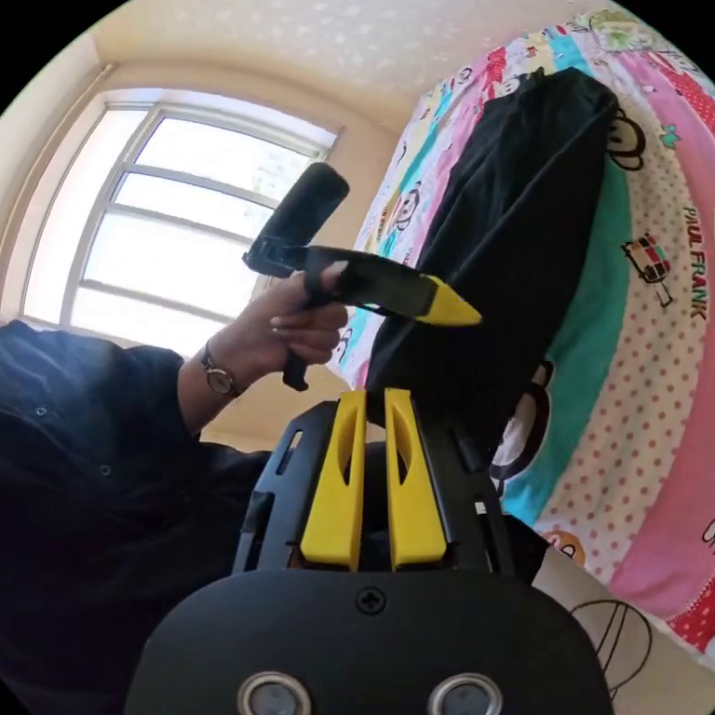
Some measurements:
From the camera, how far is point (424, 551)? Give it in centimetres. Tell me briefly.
Relative to the camera, point (424, 551) sits at a depth of 5.2 cm.
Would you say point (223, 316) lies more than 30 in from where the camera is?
yes
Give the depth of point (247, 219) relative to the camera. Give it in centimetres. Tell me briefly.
Looking through the camera, point (247, 219) is about 164.0 cm away.
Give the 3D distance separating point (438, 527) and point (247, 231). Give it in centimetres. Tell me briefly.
The Euclidean distance from point (438, 527) to point (247, 231) measures 202.9 cm.
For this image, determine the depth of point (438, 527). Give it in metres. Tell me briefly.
The distance from the camera to point (438, 527) is 0.057 m.
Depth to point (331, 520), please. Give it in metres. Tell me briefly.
The range from the camera to point (331, 520) is 0.061 m.
